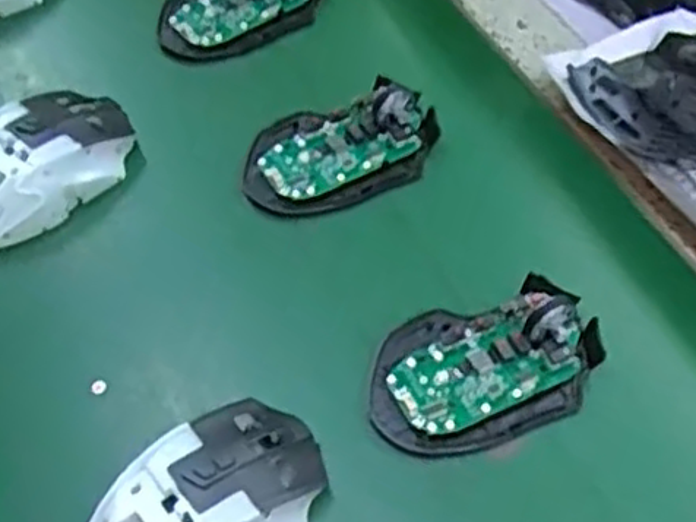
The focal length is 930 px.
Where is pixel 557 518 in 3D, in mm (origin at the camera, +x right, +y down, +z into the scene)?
(93, 114, 413)

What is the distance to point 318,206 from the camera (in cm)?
51.4

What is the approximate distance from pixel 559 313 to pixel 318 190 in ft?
0.498

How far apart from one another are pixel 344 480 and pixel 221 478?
6.1cm

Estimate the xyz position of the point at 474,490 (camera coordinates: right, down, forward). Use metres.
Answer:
(0.057, 0.103, 0.419)

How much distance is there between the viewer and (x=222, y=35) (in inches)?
23.39

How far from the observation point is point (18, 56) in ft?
1.987

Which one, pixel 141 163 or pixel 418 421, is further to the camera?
pixel 141 163

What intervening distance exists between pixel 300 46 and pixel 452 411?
10.90 inches

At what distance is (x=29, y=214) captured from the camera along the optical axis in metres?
0.498

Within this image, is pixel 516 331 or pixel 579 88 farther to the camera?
pixel 579 88

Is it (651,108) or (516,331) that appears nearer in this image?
(516,331)

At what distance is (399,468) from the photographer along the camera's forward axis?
1.390ft

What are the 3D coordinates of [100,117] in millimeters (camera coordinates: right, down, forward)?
(-141, -82, 534)

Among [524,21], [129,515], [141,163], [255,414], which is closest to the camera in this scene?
[129,515]

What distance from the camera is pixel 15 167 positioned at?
49.8 cm

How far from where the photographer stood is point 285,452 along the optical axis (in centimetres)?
41.6

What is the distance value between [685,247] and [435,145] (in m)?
0.149

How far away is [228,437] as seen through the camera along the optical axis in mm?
409

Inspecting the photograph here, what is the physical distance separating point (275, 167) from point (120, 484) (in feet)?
0.672

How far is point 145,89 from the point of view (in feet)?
1.887

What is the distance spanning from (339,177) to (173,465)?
198 millimetres

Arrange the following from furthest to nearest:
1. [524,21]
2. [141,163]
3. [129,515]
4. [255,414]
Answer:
[524,21] > [141,163] > [255,414] > [129,515]
